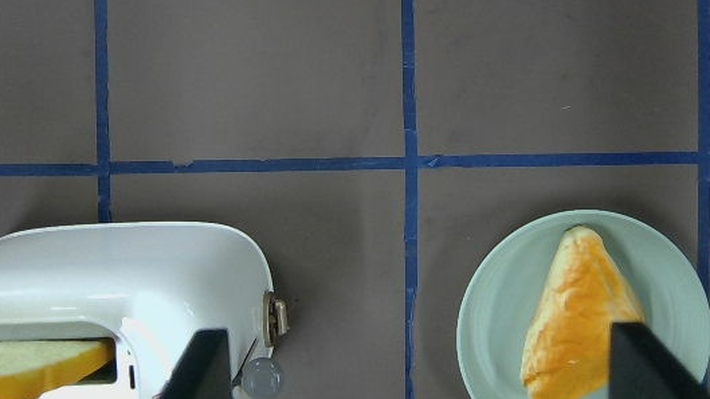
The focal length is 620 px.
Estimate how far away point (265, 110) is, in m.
0.495
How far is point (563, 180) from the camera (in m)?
0.500
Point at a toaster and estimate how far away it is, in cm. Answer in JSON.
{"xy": [113, 273], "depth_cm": 36.0}
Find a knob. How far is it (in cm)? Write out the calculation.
Position in the image: (259, 376)
Endpoints: (240, 378), (281, 378)
Span in the image = 281 - 240 = 41 px
Physical span ≈ 2.3 cm
Distance from the camera = focal length · physical span / span in the image = 620 · 2.3 / 41 = 34.8 cm
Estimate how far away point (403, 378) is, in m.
0.503
